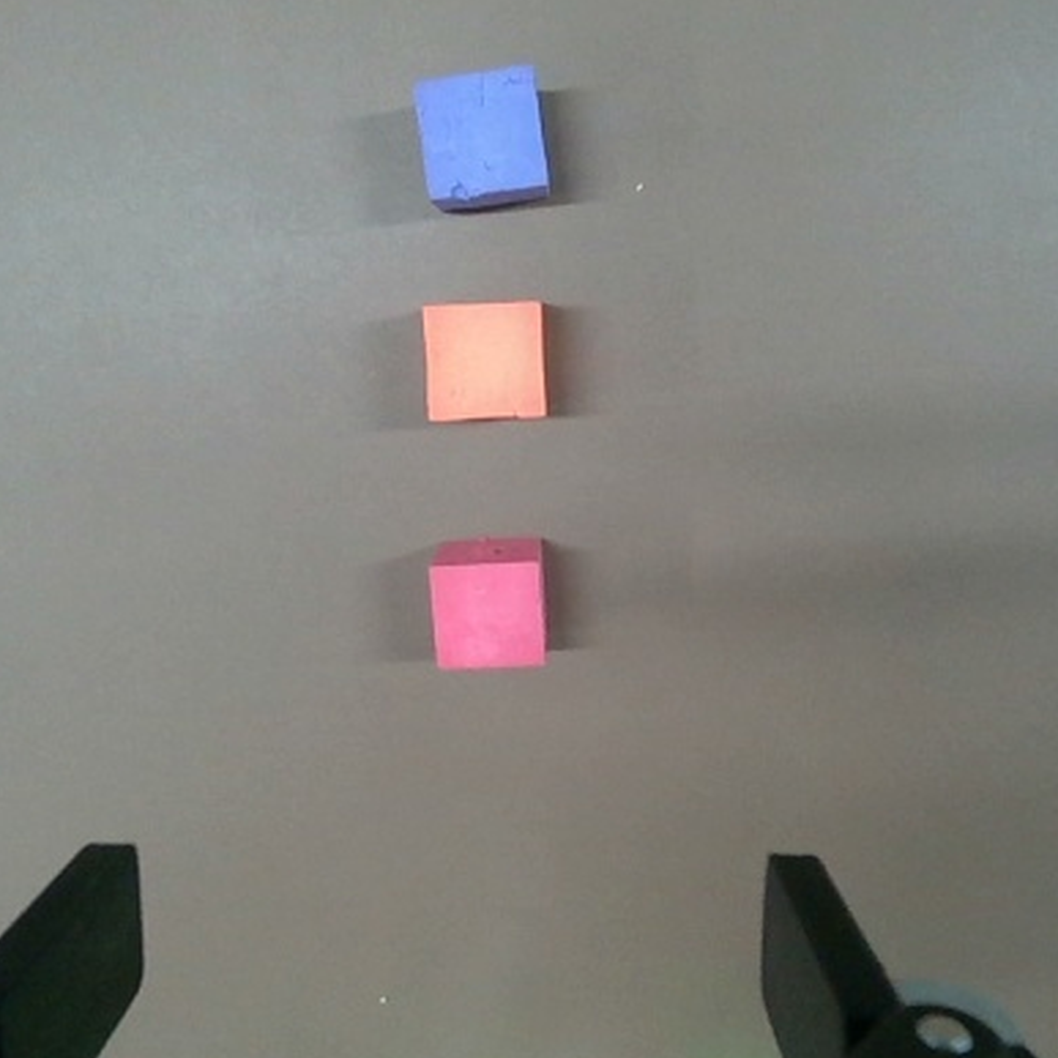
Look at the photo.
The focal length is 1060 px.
(1) Distance of the pinkish-red cube at (490, 619) from the lens? Measure in millimeters. Leave out the unit.
Solution: 579
(2) Not the length, the width: how wide is the purple-blue cube at (485, 148)? Measure in millimeters. Leave out the unit.
Solution: 59
(3) How wide does the pinkish-red cube at (490, 619) measure? Measure in millimeters. Leave out the unit.
Solution: 60
(4) how far away is the purple-blue cube at (485, 148) from the camera in this shot
Measure in millimeters. Leave out the unit.
Solution: 533
(5) I'm about to grab the orange block. How wide is it? Measure in millimeters. Leave out the unit.
Solution: 60
(6) How far from the camera would you say the orange block is? Measure in millimeters. Leave out the unit.
Solution: 550
